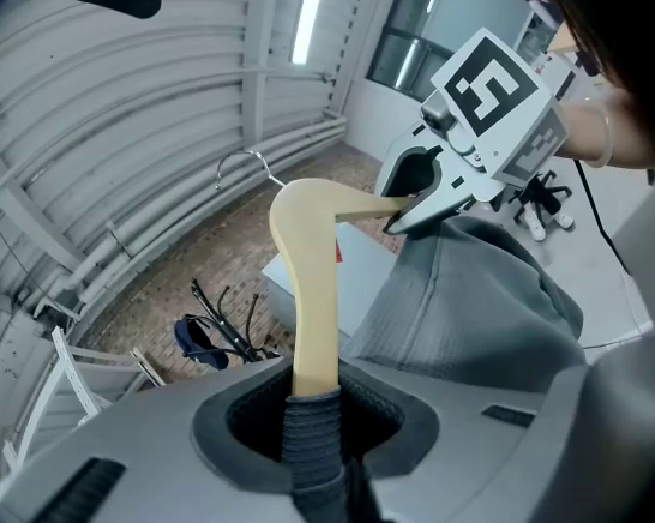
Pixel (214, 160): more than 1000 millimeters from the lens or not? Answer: yes
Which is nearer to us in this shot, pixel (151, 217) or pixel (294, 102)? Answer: pixel (151, 217)
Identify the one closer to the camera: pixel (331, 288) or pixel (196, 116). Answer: pixel (331, 288)
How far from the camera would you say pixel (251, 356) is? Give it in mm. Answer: approx. 599 millimeters
